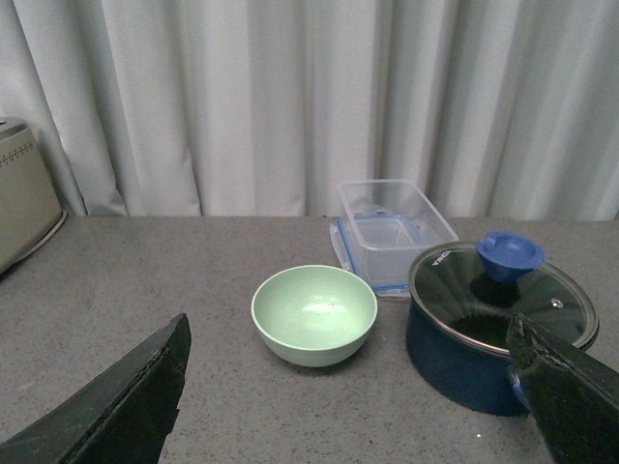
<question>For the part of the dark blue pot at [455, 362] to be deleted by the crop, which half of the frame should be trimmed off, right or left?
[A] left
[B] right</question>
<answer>B</answer>
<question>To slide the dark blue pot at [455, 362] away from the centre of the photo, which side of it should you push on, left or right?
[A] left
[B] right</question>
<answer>A</answer>
